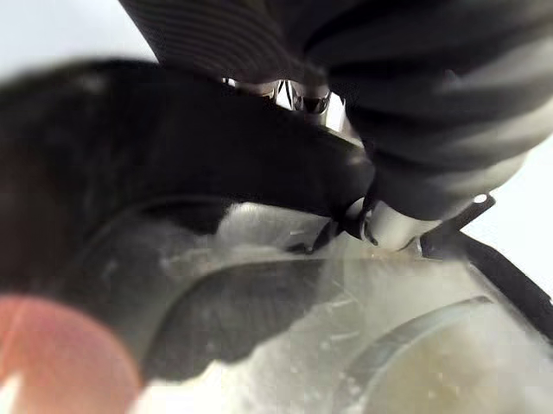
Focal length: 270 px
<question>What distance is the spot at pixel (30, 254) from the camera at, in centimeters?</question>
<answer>13.4 cm or so.</answer>
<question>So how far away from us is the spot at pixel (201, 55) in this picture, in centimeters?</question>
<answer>12.1 cm or so.</answer>
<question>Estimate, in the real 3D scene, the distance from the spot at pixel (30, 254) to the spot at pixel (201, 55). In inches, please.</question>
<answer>The distance is about 5.0 in.</answer>
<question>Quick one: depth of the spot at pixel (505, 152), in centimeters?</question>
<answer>It's 7.4 cm away.</answer>
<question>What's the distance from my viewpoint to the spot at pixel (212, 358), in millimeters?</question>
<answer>The camera is 149 mm from the spot at pixel (212, 358).</answer>
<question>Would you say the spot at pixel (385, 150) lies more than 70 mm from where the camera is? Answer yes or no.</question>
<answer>Yes</answer>
